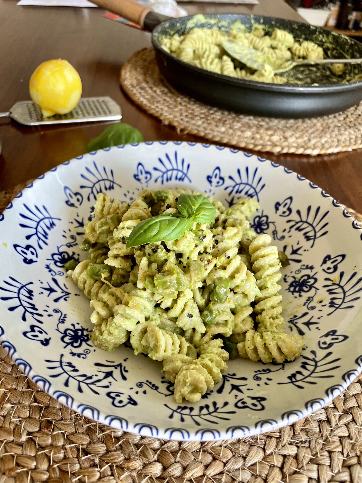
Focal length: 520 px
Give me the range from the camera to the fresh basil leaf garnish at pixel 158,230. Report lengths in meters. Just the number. 0.287
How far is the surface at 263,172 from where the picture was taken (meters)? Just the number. 0.385
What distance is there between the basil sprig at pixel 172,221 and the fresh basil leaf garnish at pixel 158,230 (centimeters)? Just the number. 1.1
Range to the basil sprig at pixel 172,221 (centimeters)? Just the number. 29.2
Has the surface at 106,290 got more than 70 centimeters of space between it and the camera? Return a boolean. False
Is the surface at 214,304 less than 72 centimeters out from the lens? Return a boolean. True
